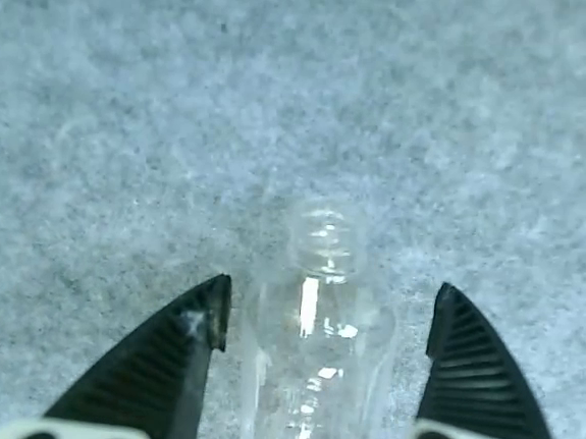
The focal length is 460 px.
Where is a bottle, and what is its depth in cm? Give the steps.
Pixel: (317, 321)
Edges: (242, 322), (395, 324)
Span in pixels = sqrt((395 - 242)^2 + (324 - 322)^2) = 153 px
True span: about 4.8 cm
Distance = focal length * true span / span in pixels = 460 * 4.8 / 153 = 14.4 cm
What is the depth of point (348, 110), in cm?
11.8
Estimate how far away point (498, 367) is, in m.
0.087
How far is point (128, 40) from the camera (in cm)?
11.4
